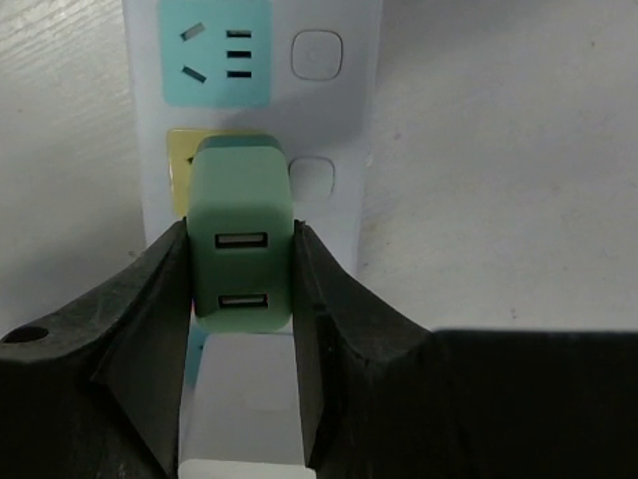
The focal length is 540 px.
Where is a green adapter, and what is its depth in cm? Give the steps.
Position in the image: (240, 218)
Opposite edges: (188, 233), (292, 233)
Span in pixels = 292 - 188 = 104 px
Actual span ≈ 2.7 cm
Distance = focal length * actual span / span in pixels = 540 * 2.7 / 104 = 14.0 cm
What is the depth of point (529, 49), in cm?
18.9
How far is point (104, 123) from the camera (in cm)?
21.0
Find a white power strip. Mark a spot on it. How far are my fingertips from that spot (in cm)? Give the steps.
Where the fingertips would meet: pixel (243, 238), depth ≈ 14.9 cm
White power strip: pixel (253, 39), depth ≈ 16.1 cm
Ahead = object depth - fingertip depth = 16.1 - 14.9 = 1.2 cm
Right of the fingertips ≈ 0.3 cm
Down from the fingertips ≈ -5.8 cm
Straight-line distance = sqrt(ahead^2 + right^2 + down^2) = sqrt(1.2^2 + 0.3^2 + (-5.8)^2) = 5.9 cm
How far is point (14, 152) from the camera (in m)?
0.218
